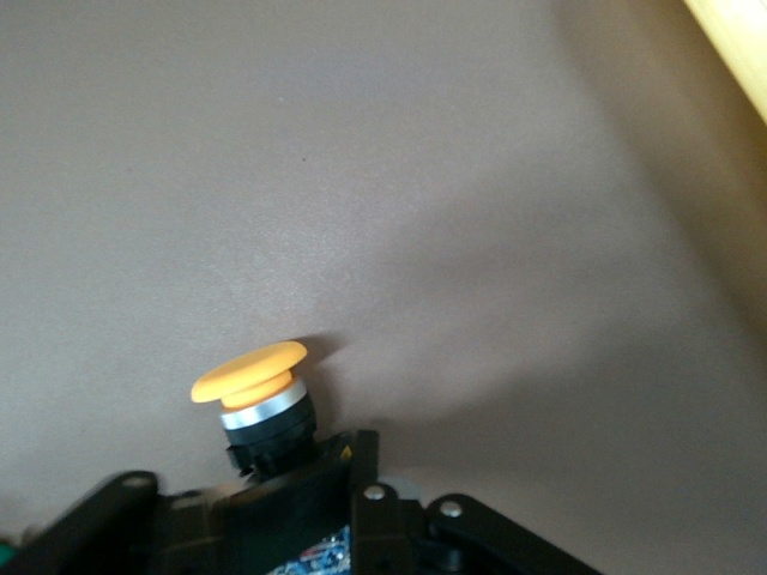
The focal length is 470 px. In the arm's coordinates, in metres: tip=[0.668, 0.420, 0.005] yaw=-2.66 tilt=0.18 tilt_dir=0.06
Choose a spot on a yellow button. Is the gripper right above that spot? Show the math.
Yellow button: pixel (255, 398)
Going straight down, the gripper lands at: (362, 447)
Offset right in the picture ≈ -0.030 m
Offset up in the picture ≈ 0.026 m
Picture right, in the arm's axes = (cos(yaw), sin(yaw)) = (cos(-2.66), sin(-2.66)) = (-0.886, -0.463)
Picture up, in the arm's axes = (-sin(yaw), cos(yaw)) = (0.463, -0.886)
Move = offset right · picture right + offset up · picture up = -0.030 · (-0.886, -0.463) + 0.026 · (0.463, -0.886) = (0.039, -0.009) m
Goal = tip + move = (0.668, 0.420) + (0.039, -0.009) = (0.707, 0.411) m
Distance to move = √(0.039² + (-0.009)²) = 0.040 m
Lined up (within 0.02 m)? 0.040 ≥ 0.02, so no
